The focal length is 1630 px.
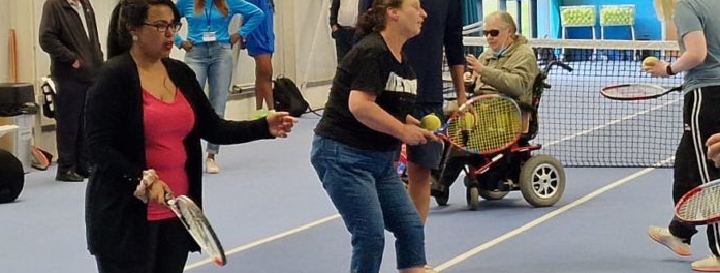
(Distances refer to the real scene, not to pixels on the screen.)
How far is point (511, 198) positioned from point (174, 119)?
5660 mm

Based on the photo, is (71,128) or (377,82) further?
(71,128)

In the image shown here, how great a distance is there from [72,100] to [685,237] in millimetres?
5947

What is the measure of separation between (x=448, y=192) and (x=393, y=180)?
12.3ft

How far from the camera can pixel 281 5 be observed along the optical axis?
58.1 ft

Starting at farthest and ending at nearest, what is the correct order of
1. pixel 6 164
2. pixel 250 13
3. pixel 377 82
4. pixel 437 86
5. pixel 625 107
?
pixel 625 107, pixel 250 13, pixel 6 164, pixel 437 86, pixel 377 82

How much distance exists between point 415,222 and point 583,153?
6.75 metres

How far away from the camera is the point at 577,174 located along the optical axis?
11.5 meters

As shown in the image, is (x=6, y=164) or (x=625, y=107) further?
(x=625, y=107)

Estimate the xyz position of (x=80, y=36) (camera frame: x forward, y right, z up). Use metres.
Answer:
(12.30, -2.08, 0.74)

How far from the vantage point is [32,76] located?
43.5 feet

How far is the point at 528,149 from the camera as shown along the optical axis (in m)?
9.91

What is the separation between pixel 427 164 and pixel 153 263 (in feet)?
7.70

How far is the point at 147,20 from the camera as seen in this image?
15.9 feet

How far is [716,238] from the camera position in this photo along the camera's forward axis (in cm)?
745

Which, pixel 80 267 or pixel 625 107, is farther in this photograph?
pixel 625 107

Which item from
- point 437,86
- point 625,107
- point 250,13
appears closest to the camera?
point 437,86

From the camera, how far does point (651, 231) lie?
7953 millimetres

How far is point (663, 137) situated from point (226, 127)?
9.32 m

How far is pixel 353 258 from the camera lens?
6.15m

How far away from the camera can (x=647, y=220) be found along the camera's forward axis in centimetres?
918

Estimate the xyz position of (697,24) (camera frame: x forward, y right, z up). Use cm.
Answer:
(717, 150, 50)

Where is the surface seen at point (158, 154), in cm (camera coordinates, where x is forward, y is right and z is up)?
(489, -60, -5)
